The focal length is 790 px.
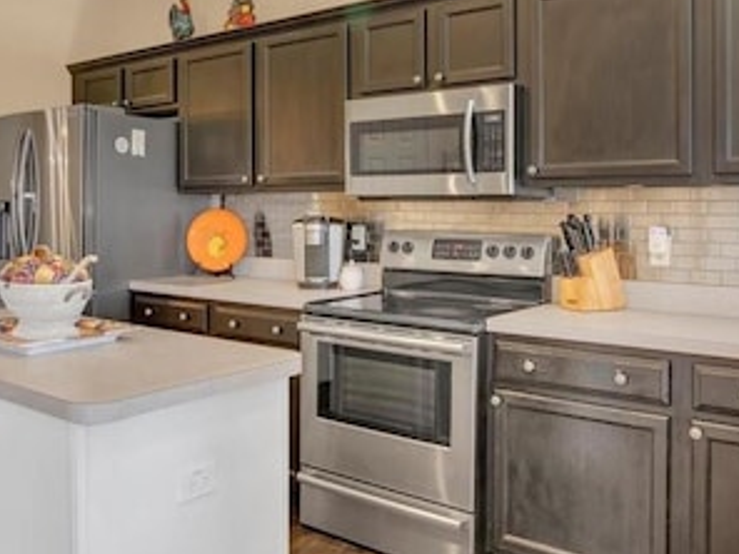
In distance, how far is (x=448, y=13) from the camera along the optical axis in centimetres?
311

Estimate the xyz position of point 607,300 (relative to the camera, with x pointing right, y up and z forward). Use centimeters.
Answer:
(84, -7, 297)

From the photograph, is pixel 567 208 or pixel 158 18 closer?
pixel 567 208

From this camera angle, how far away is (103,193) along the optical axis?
3762 millimetres

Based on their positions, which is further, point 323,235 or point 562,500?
point 323,235

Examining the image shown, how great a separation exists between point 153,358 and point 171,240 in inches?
96.2

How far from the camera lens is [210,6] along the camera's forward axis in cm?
433

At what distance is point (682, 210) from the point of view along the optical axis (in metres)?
3.02

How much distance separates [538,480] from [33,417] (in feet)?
5.74

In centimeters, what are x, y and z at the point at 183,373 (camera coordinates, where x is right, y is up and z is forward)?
(-41, -21, 169)

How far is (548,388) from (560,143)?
881 millimetres

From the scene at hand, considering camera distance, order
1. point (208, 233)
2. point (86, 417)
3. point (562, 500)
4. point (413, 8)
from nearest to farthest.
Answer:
point (86, 417) < point (562, 500) < point (413, 8) < point (208, 233)

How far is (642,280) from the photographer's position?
3.09 meters

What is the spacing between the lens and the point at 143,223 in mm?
3993

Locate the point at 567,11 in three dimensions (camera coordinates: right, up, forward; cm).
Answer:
(69, 95, 285)

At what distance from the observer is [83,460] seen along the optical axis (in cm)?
148

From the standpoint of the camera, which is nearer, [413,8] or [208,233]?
[413,8]

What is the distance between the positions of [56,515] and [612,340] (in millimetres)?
1725

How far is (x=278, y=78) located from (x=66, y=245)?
4.39ft

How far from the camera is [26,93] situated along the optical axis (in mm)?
4448

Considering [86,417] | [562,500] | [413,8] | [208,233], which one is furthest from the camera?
[208,233]

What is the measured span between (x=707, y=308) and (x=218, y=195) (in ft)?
8.15

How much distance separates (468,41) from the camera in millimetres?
3077
